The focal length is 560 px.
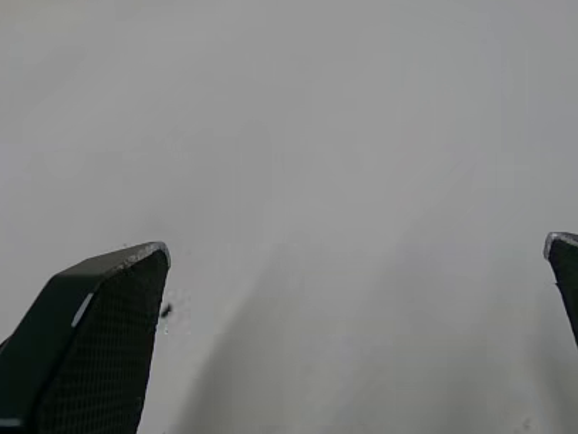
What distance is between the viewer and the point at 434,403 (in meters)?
0.114

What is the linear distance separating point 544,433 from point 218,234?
0.088 metres

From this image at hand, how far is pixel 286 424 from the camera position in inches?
4.46

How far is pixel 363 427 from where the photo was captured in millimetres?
112

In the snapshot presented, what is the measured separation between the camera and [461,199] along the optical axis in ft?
0.495

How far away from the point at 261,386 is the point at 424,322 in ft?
0.130

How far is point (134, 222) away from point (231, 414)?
61 millimetres

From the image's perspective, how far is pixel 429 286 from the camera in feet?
0.435

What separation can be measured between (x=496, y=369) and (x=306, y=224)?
0.059 m

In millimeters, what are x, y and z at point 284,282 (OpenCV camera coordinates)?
(-1, 16, 137)

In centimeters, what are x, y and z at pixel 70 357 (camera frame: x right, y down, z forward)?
(-2.5, 1.6, 6.4)

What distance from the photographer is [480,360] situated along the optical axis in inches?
4.68

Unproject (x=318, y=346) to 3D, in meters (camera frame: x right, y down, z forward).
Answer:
(0.007, 0.029, 0.125)

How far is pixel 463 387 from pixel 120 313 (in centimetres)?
7.3

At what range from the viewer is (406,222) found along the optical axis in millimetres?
147

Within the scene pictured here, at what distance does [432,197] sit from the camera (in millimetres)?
152

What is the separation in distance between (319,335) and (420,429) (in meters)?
0.030

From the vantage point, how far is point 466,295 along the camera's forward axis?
0.130 metres
